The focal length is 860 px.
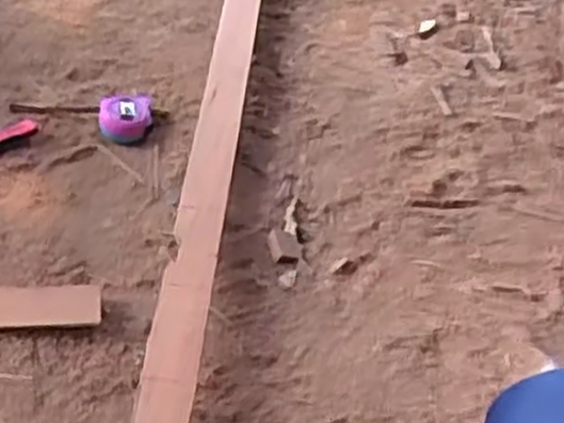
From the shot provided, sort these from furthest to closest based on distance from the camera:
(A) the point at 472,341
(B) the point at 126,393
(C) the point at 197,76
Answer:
(C) the point at 197,76
(A) the point at 472,341
(B) the point at 126,393

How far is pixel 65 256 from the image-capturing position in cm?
94.8

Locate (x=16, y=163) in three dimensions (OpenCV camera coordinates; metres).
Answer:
(-0.331, -0.061, 1.044)

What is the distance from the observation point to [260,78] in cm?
122.7

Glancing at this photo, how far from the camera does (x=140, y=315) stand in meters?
0.901

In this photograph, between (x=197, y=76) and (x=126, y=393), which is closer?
(x=126, y=393)

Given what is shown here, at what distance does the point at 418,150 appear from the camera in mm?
1161

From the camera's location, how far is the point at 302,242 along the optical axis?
101.3cm

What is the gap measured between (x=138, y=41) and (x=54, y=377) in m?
0.591

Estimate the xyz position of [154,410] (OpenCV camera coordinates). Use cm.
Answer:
(-12.0, 18.8, 78.6)

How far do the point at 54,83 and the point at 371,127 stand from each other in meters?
0.432

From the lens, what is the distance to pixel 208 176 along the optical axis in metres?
1.044

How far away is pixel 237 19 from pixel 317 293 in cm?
52.6

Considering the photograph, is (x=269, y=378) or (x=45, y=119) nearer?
(x=269, y=378)

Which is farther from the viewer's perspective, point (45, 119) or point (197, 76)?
point (197, 76)

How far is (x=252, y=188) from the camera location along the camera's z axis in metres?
1.062

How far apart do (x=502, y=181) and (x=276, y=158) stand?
0.923 ft

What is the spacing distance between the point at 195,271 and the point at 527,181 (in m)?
0.464

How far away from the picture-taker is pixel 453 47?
132.5cm

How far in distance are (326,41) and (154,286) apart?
1.796 ft

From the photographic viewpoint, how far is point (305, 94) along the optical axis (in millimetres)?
1224

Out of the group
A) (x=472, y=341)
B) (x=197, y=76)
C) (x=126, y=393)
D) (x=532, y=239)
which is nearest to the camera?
(x=126, y=393)

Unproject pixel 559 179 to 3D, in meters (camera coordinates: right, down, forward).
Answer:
(0.342, -0.036, 1.154)
